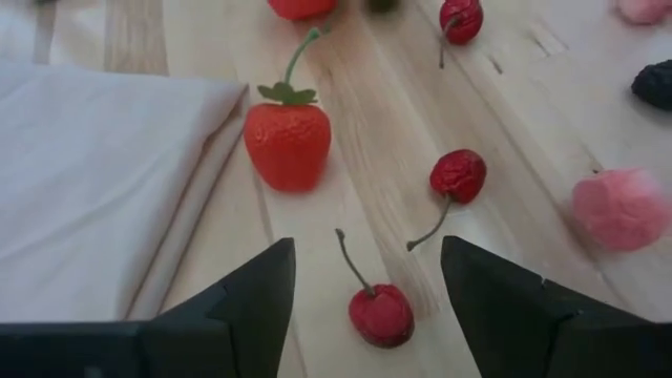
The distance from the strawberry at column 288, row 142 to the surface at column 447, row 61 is 10 cm.
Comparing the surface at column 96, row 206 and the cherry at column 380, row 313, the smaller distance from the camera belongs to the cherry at column 380, row 313.
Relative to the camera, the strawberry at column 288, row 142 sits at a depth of 14 cm.
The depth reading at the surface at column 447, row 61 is 18 cm.
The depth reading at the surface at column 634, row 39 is 17 cm.
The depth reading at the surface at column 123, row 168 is 18 cm.
